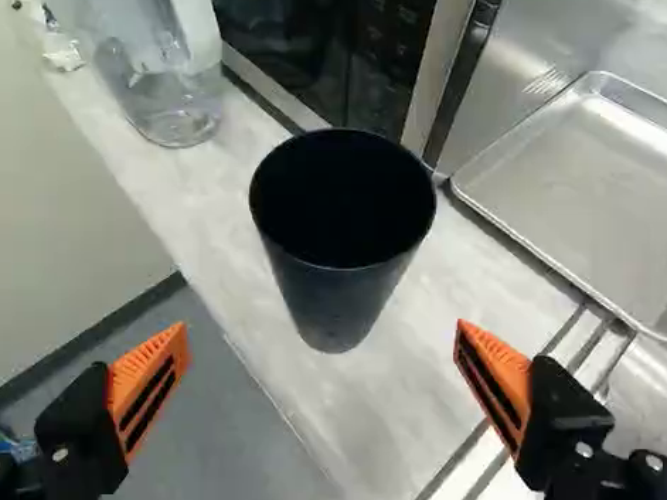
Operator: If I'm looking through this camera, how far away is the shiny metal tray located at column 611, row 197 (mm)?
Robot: 376 mm
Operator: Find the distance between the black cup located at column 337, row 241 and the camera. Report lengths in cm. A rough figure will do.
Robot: 25 cm
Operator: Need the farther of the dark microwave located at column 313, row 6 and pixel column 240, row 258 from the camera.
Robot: pixel column 240, row 258
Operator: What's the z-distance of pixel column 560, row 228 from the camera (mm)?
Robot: 354 mm
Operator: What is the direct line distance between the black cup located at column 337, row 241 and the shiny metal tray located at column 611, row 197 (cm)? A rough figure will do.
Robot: 33 cm
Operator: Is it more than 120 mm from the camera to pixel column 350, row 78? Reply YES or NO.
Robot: YES
